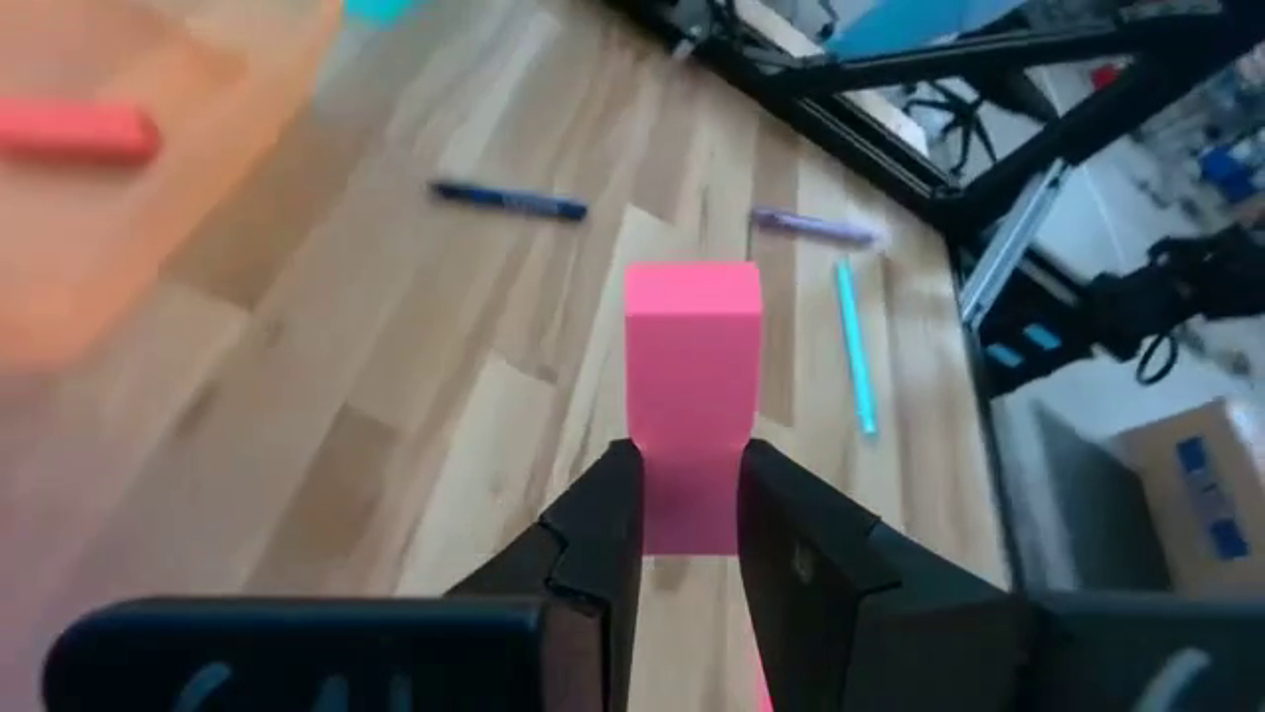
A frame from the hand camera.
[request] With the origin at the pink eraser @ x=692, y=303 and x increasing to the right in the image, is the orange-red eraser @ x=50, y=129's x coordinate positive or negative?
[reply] negative
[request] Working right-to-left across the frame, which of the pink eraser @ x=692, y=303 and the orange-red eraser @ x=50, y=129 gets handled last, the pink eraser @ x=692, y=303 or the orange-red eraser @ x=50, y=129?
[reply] the orange-red eraser
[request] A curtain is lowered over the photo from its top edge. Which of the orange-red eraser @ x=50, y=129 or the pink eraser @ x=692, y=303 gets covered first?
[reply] the orange-red eraser
